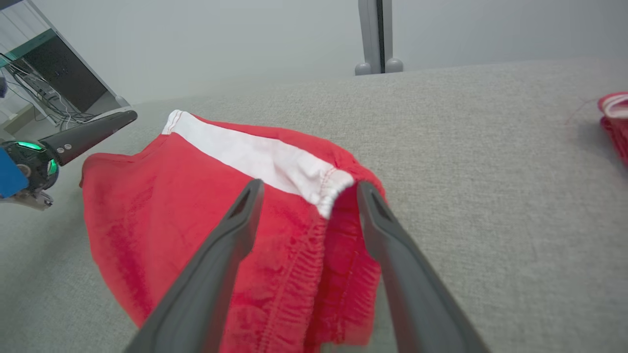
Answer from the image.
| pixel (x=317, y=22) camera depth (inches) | 21 |
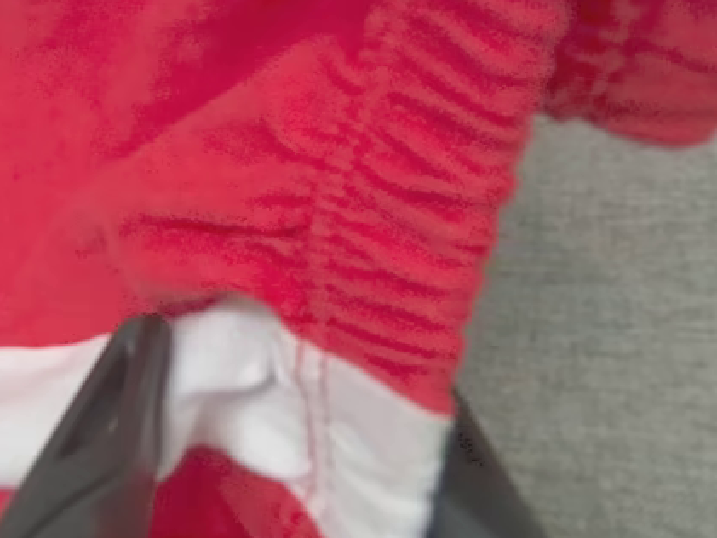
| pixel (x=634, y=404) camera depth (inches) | 5 |
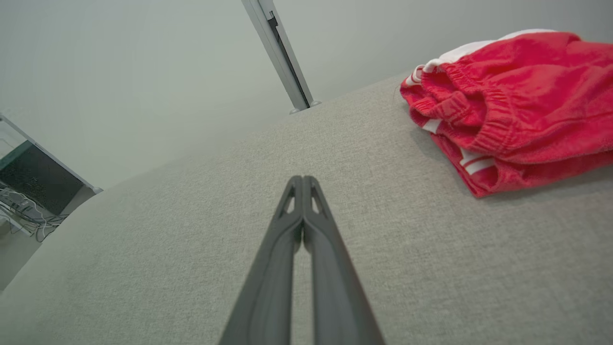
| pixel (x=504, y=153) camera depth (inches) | 6 |
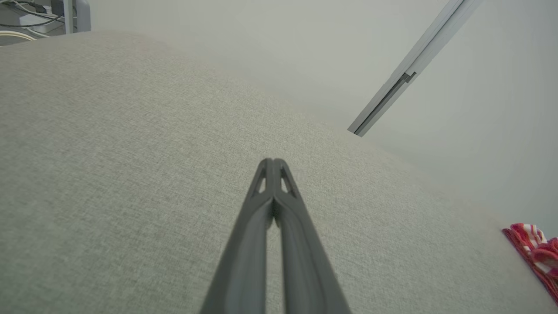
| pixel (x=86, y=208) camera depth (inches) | 5 |
